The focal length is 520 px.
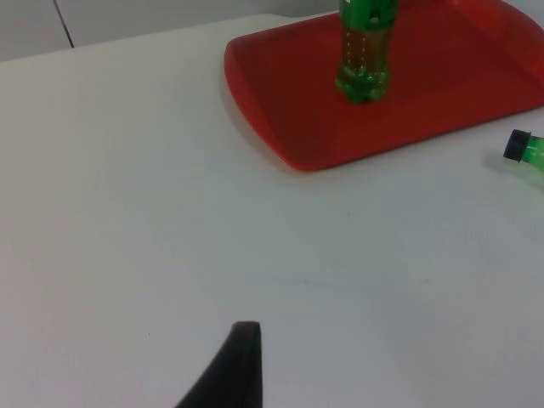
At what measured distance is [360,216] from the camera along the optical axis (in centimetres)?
50.4

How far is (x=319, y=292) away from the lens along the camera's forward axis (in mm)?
452

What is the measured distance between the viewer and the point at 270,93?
62.2 cm

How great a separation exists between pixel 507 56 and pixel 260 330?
478 millimetres

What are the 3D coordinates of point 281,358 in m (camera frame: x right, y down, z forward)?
(0.005, 0.115, 0.416)

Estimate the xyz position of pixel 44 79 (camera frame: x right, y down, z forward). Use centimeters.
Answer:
(-28.9, -16.8, 66.0)

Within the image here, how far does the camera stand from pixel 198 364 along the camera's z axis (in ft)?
1.361

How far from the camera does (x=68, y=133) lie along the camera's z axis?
0.595 metres

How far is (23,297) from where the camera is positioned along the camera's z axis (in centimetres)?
45.9

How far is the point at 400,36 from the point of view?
689mm

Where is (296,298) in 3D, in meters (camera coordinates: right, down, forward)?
(0.018, 0.074, 0.449)

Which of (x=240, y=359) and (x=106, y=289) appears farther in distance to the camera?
(x=106, y=289)

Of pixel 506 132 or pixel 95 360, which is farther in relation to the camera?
pixel 506 132

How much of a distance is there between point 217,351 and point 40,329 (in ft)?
0.495

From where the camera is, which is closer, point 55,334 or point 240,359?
point 240,359

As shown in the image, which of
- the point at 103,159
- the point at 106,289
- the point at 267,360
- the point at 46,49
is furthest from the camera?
the point at 46,49

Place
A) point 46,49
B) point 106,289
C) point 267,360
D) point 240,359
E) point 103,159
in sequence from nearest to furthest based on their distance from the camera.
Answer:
point 240,359, point 267,360, point 106,289, point 103,159, point 46,49

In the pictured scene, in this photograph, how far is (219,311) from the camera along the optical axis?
1.457 feet

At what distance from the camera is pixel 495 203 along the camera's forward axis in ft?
1.669

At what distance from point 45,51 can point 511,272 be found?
24.24 inches

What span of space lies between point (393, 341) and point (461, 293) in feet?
0.252

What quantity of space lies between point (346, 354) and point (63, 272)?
261 millimetres

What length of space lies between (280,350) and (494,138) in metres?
0.334
